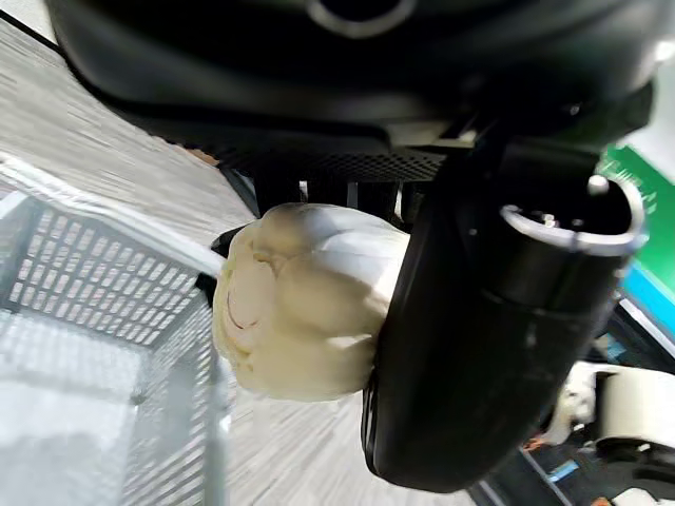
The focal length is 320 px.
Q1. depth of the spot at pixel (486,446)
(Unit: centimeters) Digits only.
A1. 6.9

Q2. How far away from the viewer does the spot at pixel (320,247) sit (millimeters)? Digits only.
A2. 94

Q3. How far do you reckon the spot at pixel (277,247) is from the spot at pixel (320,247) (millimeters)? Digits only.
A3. 13

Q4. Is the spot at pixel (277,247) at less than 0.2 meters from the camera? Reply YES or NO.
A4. YES

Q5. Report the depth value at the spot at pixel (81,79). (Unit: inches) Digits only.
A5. 2.0

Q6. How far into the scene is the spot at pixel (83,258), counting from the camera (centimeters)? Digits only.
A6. 32.5

